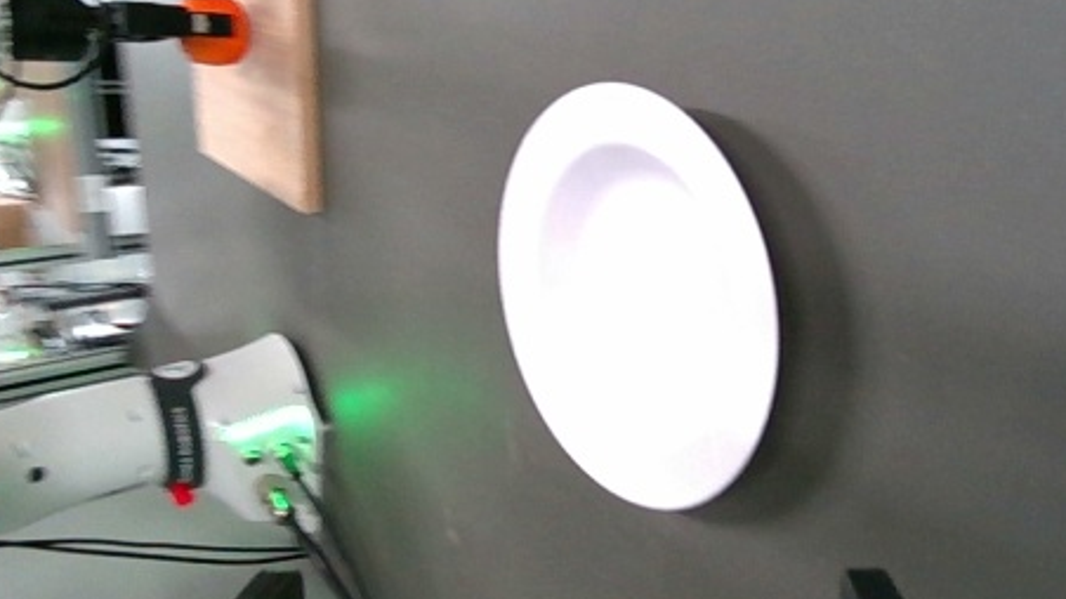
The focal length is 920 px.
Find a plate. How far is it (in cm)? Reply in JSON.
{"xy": [637, 288], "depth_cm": 48.7}
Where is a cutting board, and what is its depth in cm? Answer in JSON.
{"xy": [255, 104], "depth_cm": 91.6}
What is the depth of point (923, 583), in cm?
38.7
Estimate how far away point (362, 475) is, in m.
0.88
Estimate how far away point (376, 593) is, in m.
0.90
